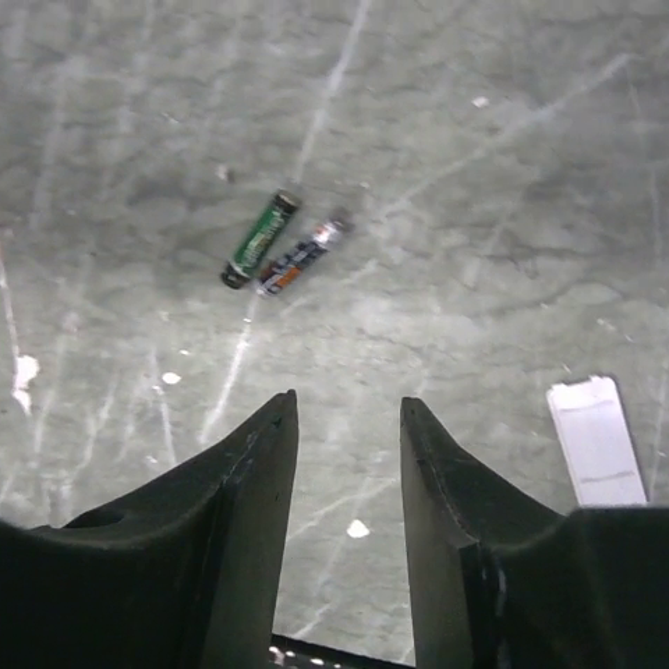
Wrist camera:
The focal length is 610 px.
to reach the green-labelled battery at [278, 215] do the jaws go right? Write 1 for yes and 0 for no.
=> 0
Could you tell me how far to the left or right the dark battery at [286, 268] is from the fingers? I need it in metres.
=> I'd say 0.026 m left.
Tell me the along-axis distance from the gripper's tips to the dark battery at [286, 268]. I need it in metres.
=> Still 0.084 m.
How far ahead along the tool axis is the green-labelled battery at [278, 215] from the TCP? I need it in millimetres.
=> Close to 94 mm.
